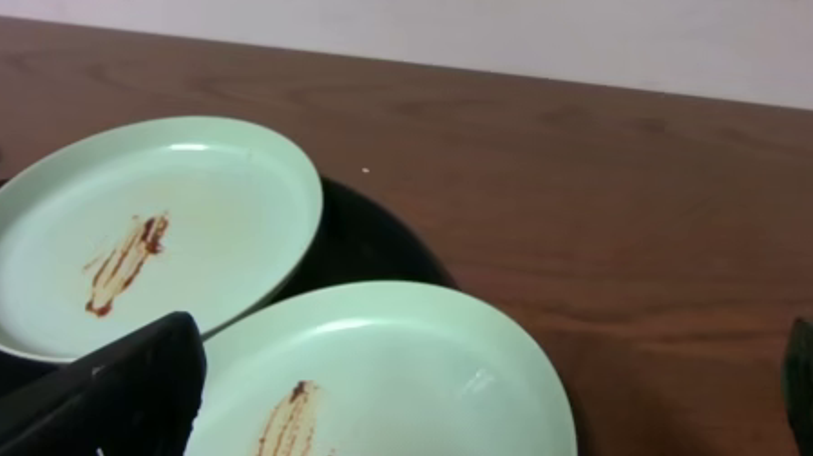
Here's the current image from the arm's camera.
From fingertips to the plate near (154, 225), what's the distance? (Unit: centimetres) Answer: roughly 31.1 cm
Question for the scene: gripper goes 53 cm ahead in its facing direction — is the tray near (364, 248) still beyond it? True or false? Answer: false
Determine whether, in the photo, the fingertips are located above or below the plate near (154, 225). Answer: below
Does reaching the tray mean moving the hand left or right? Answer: left
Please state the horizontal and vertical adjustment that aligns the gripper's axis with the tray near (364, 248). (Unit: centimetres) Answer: left by 7.5 cm, then down by 13.0 cm
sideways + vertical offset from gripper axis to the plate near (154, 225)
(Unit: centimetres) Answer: left by 19.3 cm, then down by 10.8 cm
